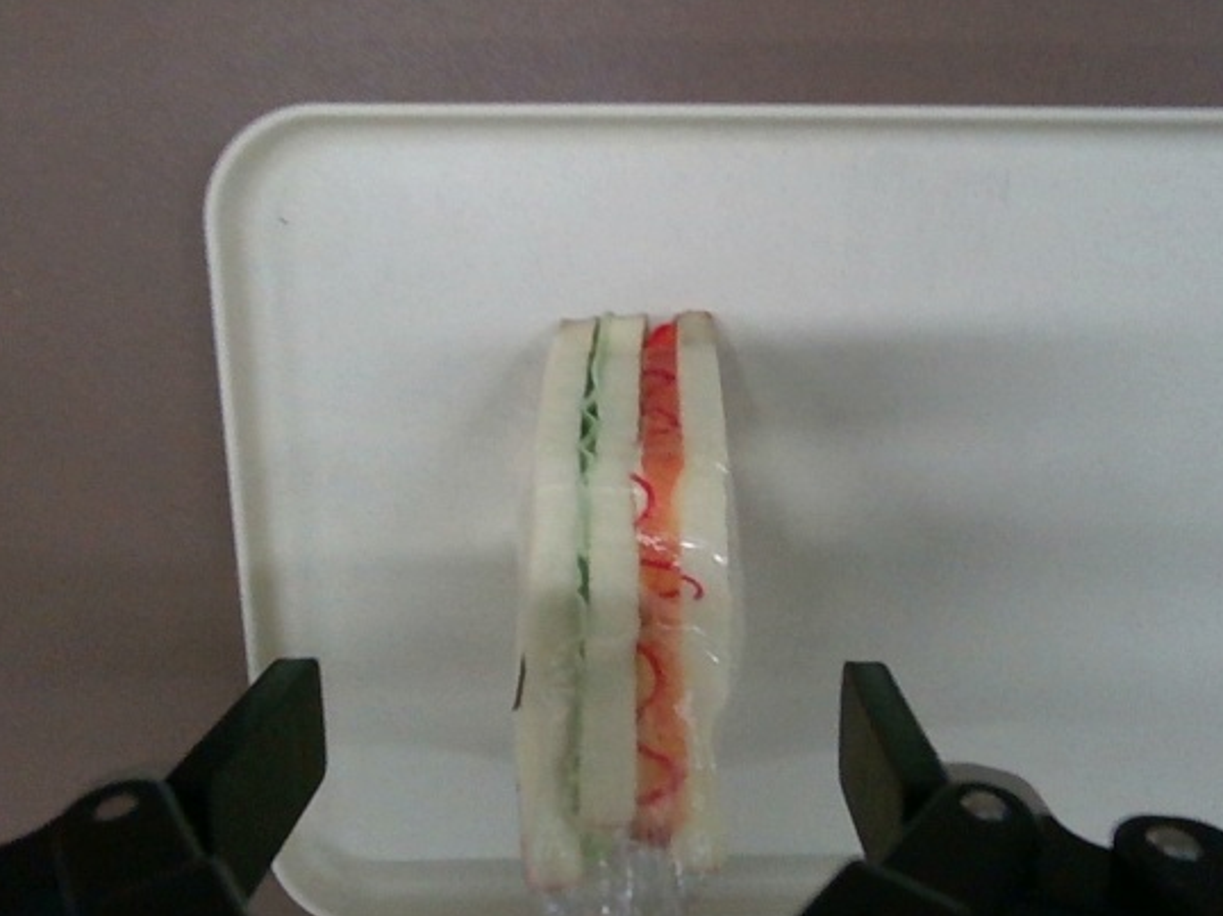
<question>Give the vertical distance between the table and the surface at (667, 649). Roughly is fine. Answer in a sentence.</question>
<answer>Its height is 88 mm.</answer>
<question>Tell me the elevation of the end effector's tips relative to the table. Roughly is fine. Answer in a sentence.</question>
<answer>The tips are 114 mm up.</answer>
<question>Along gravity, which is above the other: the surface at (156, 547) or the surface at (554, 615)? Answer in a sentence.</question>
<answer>It's the surface at (554, 615).</answer>
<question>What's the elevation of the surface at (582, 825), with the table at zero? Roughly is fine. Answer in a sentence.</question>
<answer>It's 104 mm up.</answer>
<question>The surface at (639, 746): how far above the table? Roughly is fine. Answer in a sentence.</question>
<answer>It's 96 mm up.</answer>
